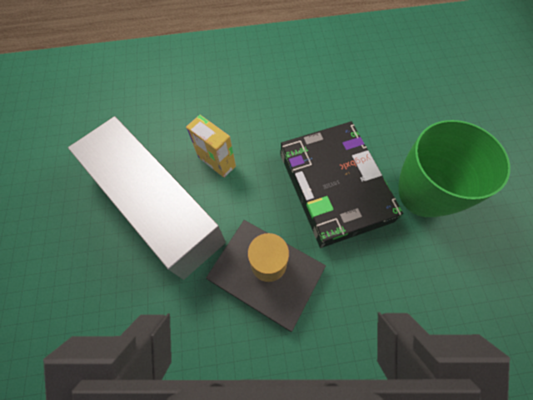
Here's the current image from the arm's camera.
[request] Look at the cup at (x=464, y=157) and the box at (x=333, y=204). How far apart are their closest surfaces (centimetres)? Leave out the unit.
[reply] 1
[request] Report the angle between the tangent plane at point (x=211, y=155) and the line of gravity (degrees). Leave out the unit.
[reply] 0
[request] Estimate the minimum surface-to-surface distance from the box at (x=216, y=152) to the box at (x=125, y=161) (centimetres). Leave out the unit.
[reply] 5
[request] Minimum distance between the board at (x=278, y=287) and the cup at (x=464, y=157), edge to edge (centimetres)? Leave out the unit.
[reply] 12
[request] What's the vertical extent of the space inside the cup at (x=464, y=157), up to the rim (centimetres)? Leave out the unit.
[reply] 8
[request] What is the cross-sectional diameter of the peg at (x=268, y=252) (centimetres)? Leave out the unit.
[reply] 4
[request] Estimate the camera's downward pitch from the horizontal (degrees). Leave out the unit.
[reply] 66
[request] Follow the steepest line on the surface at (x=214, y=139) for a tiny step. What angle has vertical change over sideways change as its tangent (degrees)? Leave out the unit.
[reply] 0
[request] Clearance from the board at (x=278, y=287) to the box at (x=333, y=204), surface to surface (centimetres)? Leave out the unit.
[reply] 2
